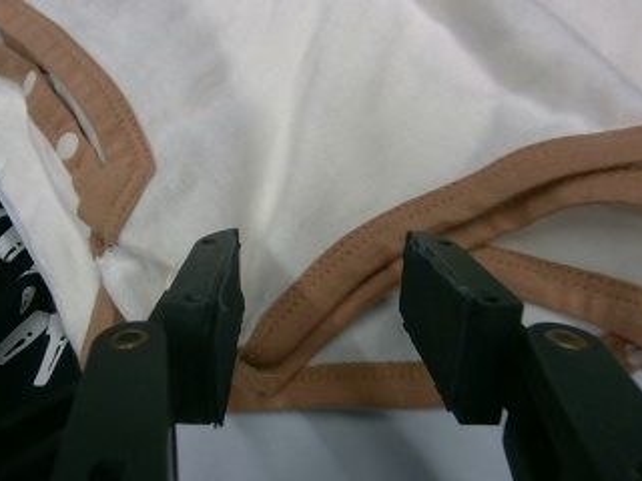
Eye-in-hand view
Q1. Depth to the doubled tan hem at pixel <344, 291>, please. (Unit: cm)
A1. 12.2 centimeters

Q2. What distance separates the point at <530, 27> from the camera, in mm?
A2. 143 millimeters

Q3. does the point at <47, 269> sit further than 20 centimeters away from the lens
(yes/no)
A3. no

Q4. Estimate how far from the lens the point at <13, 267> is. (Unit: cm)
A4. 24.4 centimeters

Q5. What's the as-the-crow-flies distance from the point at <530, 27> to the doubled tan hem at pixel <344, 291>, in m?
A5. 0.103 meters

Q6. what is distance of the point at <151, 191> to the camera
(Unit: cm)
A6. 13.0 centimeters

